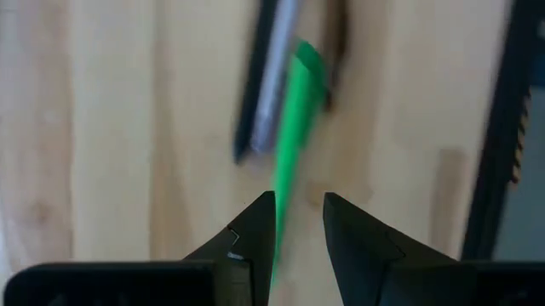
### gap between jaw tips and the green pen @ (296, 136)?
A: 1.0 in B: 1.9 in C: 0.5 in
B

